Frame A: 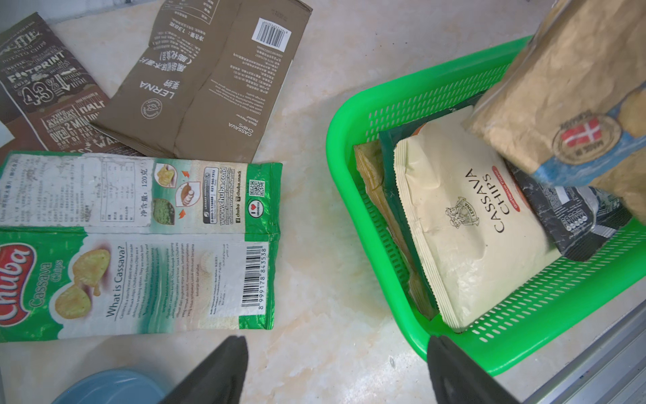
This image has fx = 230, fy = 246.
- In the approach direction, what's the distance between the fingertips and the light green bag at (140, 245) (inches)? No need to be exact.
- 6in in the pointing direction.
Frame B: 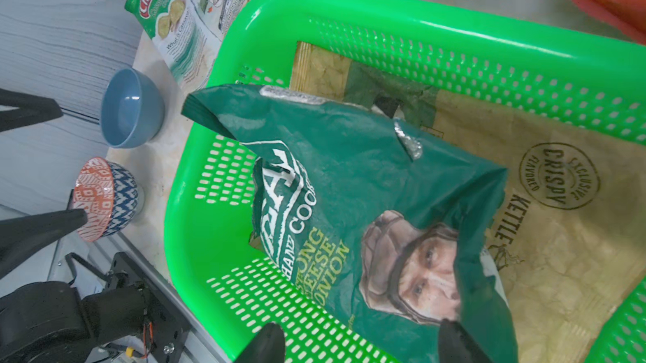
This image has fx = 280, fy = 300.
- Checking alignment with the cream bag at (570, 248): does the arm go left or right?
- From what I can see, right.
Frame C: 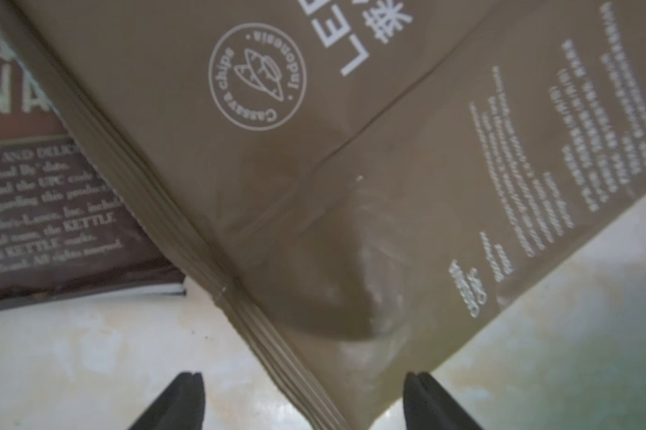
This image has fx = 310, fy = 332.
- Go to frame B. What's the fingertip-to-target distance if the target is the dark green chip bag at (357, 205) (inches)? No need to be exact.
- I'd put it at 3in.
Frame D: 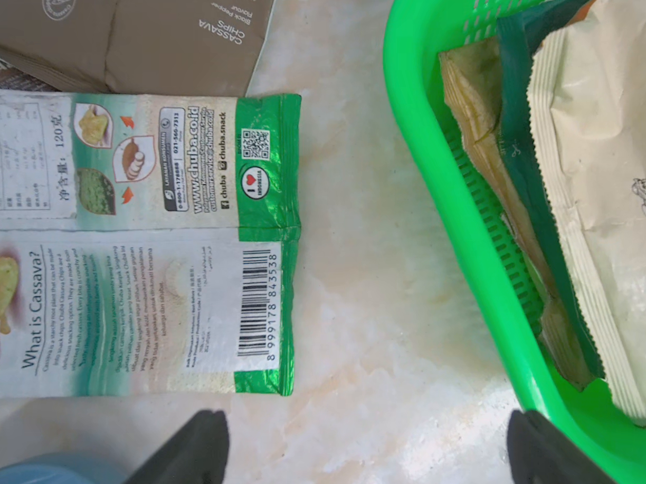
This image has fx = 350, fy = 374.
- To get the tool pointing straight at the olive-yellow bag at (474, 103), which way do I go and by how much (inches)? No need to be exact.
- Just 3in to the right and 2in up.
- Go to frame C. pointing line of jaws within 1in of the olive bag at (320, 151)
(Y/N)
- N.
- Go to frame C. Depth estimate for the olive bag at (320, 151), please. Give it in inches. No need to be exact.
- 4in, roughly.
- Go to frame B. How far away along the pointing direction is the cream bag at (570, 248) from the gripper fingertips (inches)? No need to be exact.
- 3in forward.
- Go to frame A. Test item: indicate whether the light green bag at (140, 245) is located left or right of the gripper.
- Hmm, left.
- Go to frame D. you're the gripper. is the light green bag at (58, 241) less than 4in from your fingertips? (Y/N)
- N.
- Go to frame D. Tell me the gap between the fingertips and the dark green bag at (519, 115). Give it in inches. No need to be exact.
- It's 6in.
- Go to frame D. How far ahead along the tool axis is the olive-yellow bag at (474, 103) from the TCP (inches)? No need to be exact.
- Approx. 6in.
